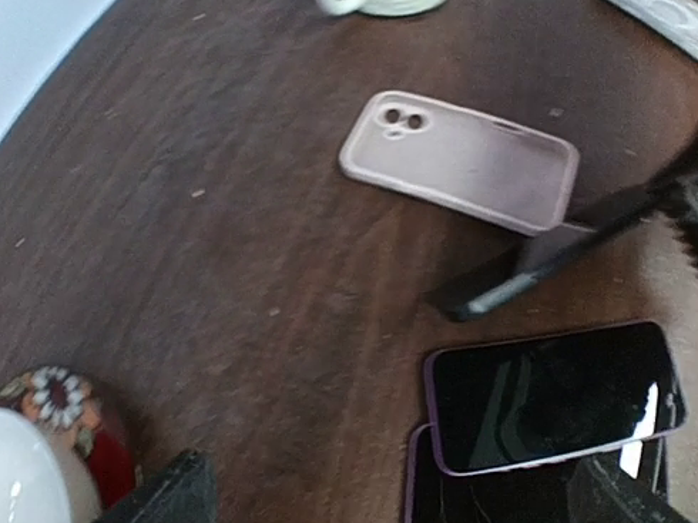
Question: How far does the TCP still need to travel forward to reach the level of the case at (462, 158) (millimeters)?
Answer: about 254 mm

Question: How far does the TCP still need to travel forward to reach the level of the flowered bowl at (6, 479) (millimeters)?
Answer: about 59 mm

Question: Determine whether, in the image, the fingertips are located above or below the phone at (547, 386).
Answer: below

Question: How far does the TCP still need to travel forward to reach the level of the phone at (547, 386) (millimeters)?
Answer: about 127 mm

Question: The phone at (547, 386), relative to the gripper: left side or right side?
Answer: right

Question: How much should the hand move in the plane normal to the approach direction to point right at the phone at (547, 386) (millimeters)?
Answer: right 85 mm, down 89 mm

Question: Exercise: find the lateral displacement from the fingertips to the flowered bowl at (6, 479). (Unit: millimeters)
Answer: left 237 mm

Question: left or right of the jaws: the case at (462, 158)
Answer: right

